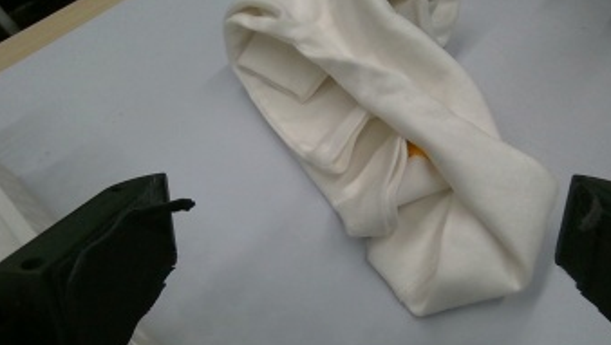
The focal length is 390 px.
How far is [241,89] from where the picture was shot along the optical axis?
0.289 metres

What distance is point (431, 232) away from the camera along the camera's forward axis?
0.197 metres

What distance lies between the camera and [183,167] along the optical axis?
0.255 meters

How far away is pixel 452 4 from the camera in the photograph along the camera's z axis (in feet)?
0.883

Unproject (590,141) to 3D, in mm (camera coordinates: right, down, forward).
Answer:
(163, -18, 211)

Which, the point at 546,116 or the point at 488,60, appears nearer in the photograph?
the point at 546,116

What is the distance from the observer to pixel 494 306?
17.0 centimetres

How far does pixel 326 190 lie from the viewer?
222 millimetres

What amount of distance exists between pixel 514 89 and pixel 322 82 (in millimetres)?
127

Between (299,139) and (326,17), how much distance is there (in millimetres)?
78

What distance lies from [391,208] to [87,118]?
0.783ft

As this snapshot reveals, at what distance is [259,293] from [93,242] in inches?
5.35

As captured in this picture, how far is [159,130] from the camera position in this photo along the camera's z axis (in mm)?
278

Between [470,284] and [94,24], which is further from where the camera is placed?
[94,24]

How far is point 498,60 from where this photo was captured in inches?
10.30

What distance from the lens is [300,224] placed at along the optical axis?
21.4cm

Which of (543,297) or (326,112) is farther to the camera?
(326,112)

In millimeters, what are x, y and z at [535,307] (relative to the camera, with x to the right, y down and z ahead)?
(103, 61, 166)

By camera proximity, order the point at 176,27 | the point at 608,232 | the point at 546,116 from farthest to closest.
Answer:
the point at 176,27 > the point at 546,116 > the point at 608,232

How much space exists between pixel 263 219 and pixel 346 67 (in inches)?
3.74

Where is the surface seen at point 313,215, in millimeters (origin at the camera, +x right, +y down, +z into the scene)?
(5, 24, 216)

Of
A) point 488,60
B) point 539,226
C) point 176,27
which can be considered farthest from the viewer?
point 176,27

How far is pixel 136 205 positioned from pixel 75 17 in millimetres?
449
